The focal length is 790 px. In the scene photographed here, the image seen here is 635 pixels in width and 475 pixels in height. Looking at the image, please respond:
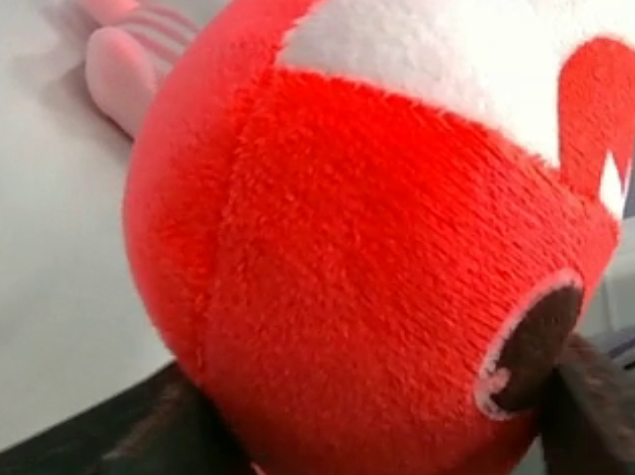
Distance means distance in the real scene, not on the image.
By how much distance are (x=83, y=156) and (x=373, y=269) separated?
416 millimetres

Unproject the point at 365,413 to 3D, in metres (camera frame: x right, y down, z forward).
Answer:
(0.006, 0.022, 0.100)

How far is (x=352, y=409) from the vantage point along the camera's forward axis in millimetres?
100

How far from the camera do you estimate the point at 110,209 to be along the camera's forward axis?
477 millimetres

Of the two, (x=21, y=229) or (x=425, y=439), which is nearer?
(x=425, y=439)

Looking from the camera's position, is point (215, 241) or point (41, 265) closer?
point (215, 241)

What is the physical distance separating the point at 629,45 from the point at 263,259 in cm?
5.8

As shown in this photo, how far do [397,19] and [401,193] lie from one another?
2.1cm

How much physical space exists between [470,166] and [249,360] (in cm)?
3.7

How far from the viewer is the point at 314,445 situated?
104 millimetres

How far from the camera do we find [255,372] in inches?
4.02

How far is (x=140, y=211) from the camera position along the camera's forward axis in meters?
0.105

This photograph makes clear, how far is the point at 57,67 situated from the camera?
1.666 feet

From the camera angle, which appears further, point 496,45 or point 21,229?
point 21,229

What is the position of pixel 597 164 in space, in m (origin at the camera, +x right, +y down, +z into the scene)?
(0.037, -0.010, 0.101)

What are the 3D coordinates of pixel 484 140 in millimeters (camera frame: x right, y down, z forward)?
(20, -12, 94)

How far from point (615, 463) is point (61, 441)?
6.2cm

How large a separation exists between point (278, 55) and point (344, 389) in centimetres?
4.2

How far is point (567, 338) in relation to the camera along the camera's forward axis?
111mm

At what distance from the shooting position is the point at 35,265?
1.338ft

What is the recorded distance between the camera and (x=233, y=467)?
12.8 cm
